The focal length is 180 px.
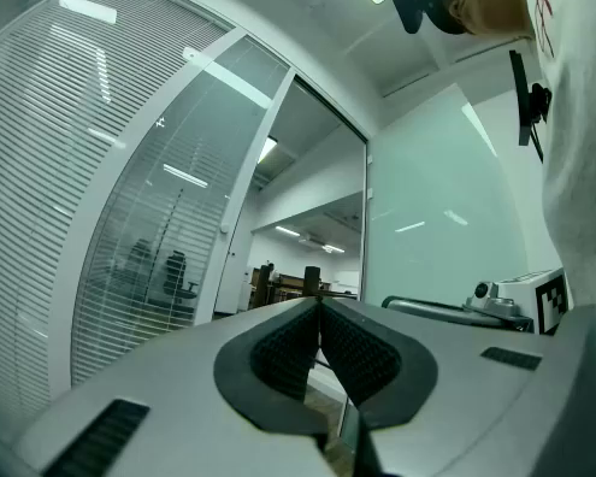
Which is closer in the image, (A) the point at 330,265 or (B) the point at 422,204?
(B) the point at 422,204

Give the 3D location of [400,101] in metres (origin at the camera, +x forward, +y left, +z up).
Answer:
(1.868, -1.421, 1.899)

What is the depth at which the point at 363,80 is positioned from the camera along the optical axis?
5.687ft

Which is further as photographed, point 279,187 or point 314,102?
point 279,187

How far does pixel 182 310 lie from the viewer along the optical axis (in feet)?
1.772

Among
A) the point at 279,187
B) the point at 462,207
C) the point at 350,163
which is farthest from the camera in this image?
the point at 279,187

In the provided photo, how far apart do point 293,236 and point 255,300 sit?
236.4 cm

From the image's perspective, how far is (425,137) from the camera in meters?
0.964

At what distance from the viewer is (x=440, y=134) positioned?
871 millimetres

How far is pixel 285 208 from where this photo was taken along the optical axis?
138.45 inches

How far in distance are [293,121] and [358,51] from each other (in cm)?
166.9

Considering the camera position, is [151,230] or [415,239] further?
[415,239]

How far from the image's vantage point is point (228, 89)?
67.6 centimetres

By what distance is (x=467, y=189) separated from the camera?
71.0 centimetres

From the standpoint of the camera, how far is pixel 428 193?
0.914 metres

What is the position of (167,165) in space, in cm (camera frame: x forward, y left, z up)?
(54.1, 46.2, 23.8)

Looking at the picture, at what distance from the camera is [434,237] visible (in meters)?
0.846

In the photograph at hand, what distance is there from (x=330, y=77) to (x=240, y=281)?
4611mm

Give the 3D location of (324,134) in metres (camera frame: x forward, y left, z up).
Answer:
(3.140, -0.490, 2.022)

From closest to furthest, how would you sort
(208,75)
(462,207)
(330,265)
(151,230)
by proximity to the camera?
1. (151,230)
2. (208,75)
3. (462,207)
4. (330,265)

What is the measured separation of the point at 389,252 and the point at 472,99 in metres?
2.024

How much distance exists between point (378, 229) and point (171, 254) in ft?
3.760

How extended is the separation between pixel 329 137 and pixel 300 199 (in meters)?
1.315
